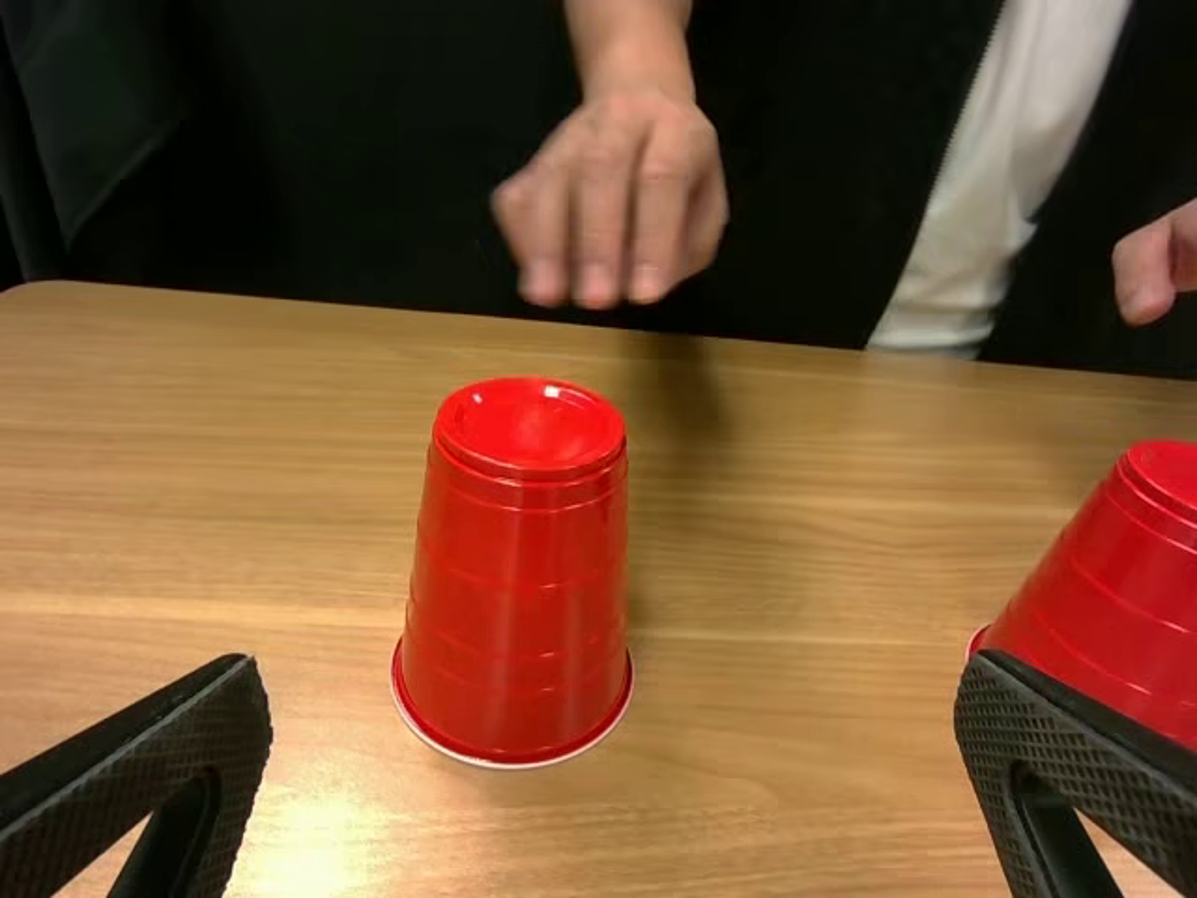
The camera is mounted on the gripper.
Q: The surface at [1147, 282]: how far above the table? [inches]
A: 6.2 in
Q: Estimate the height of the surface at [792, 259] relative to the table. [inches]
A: 2.5 in
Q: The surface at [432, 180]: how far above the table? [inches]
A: 3.5 in
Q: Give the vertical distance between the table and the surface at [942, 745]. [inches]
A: 0.0 in
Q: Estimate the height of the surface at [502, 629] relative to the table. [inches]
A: 2.2 in
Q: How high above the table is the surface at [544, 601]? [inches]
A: 2.7 in
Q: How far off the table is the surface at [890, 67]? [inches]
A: 8.7 in
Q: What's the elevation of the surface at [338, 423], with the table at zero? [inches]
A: 0.0 in
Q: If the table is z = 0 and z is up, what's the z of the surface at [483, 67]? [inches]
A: 7.2 in
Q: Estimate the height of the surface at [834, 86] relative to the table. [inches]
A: 8.0 in
